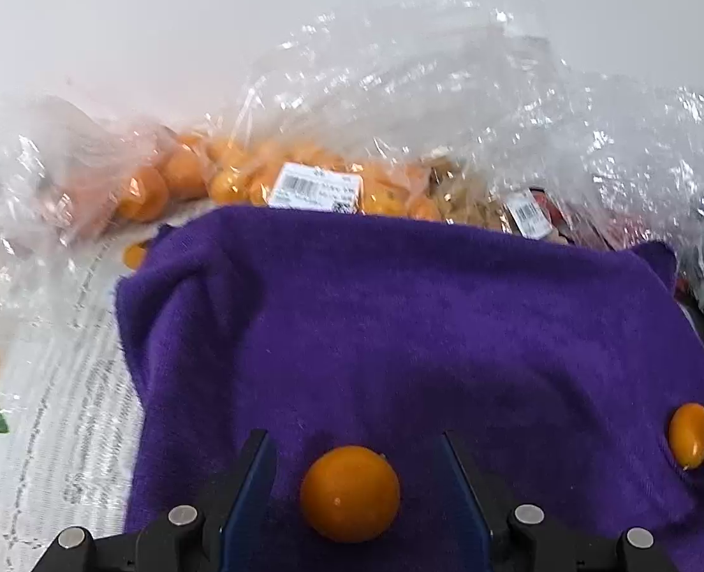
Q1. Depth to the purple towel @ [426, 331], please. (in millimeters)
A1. 207

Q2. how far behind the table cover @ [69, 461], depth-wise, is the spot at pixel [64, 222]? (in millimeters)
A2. 63

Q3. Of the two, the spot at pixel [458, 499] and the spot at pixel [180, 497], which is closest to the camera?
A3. spot at pixel [458, 499]

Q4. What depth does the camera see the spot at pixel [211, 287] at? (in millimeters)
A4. 171

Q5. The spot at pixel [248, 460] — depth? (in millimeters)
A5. 93

